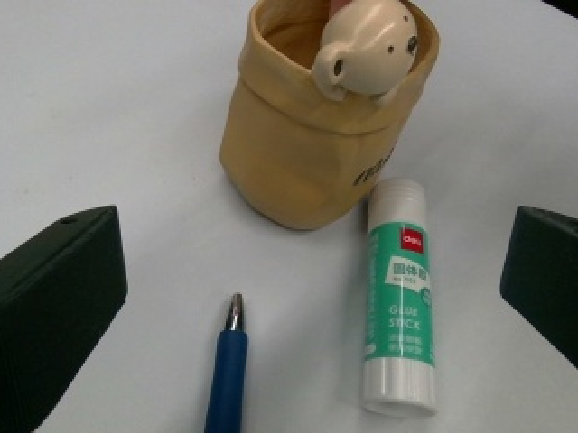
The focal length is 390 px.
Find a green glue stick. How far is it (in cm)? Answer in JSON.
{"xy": [400, 396], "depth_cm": 12.6}
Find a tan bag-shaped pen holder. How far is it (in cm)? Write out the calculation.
Location: (307, 147)
Edges: (235, 90), (402, 127)
Apparent size = √((402 - 235)² + (127 - 90)²) = 171 px
True size ≈ 6.7 cm
Depth = focal length · true size / apparent size = 390 · 6.7 / 171 = 15.3 cm
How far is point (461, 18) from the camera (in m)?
0.33
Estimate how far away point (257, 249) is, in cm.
17.4
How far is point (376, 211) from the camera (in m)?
0.17
